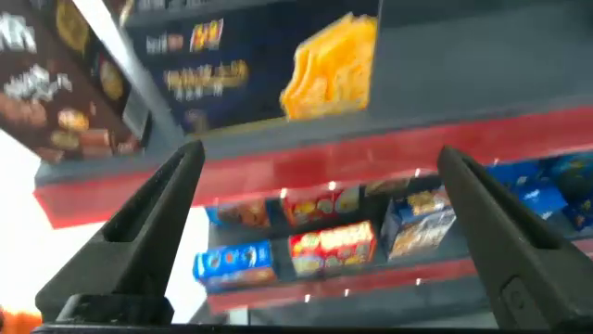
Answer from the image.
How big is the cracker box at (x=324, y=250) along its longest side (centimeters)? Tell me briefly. Approximately 14.0 centimetres.
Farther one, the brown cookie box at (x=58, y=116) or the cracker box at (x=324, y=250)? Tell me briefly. The cracker box is farther.
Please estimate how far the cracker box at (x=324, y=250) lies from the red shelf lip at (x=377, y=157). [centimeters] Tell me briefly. Estimated: 28.5 centimetres.
